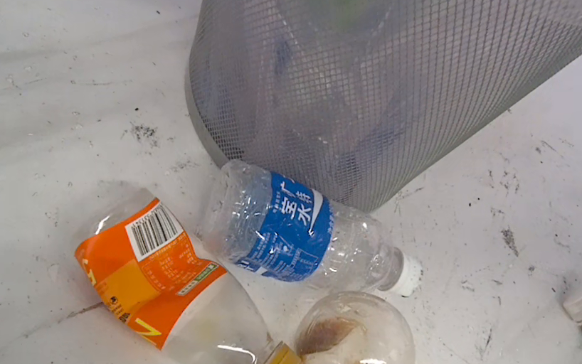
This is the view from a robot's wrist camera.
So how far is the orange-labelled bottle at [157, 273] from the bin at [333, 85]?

Straight line: 148 mm.

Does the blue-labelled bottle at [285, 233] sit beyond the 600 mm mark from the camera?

no

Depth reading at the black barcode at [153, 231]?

About 291 mm from the camera.

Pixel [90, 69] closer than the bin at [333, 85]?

no

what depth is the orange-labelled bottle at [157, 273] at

Somewhere near 292 mm.

